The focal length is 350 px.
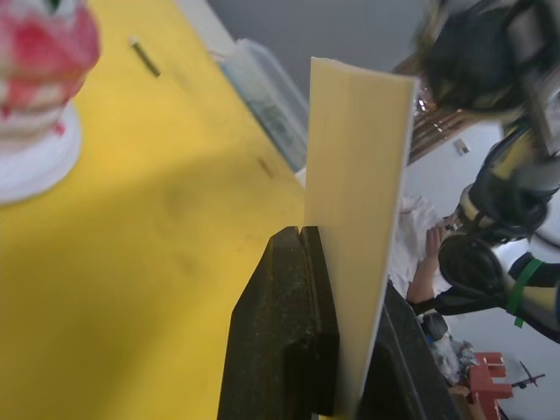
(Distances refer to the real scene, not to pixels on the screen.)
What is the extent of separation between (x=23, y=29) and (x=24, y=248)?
0.268 feet

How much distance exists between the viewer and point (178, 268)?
0.20 m

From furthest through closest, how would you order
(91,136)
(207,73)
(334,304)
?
(207,73) > (91,136) > (334,304)

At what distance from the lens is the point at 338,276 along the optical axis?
0.06 meters

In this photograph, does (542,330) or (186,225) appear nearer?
(186,225)

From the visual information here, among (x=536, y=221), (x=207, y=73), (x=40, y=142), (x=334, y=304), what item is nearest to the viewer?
(x=334, y=304)

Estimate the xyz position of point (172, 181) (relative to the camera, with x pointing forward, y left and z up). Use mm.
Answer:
(237, 74, 20)

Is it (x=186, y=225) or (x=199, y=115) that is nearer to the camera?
(x=186, y=225)

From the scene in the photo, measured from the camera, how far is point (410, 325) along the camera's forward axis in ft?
0.21

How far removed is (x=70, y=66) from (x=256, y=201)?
20.2cm

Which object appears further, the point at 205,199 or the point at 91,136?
the point at 205,199

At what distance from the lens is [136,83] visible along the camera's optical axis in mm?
272

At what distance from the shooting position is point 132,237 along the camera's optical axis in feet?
0.60

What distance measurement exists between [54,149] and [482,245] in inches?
14.74

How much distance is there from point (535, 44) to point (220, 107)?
11.43 inches

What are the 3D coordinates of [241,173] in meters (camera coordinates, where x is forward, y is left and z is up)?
(0.330, 0.037, 0.035)

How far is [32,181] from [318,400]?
0.15m

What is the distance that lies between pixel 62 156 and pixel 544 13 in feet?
0.81

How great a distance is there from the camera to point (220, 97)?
0.40 meters

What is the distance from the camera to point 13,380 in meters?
0.11

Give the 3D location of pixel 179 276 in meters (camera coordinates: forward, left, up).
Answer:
(0.192, 0.056, -0.037)

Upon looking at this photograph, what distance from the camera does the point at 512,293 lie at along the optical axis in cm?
33.6

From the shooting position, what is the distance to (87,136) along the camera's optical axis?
199mm
